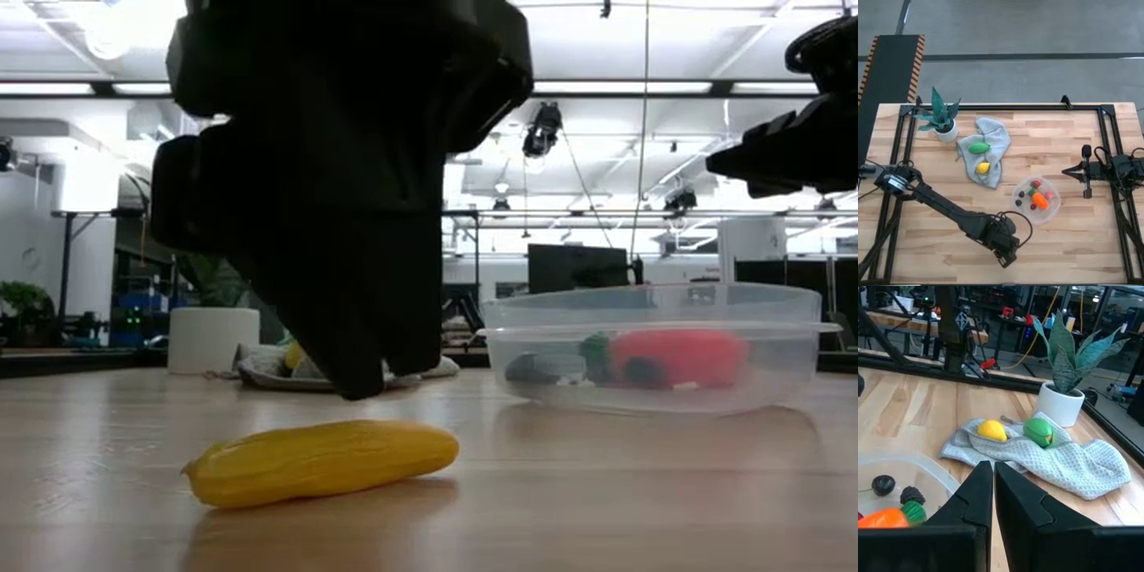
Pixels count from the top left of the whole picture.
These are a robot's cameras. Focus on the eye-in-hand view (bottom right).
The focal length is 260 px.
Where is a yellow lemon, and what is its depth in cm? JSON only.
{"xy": [991, 431], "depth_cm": 42.4}
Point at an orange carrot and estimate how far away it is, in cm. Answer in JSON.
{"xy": [881, 519], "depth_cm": 21.0}
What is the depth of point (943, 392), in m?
0.639
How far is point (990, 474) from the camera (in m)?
0.092
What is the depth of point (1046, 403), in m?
0.579
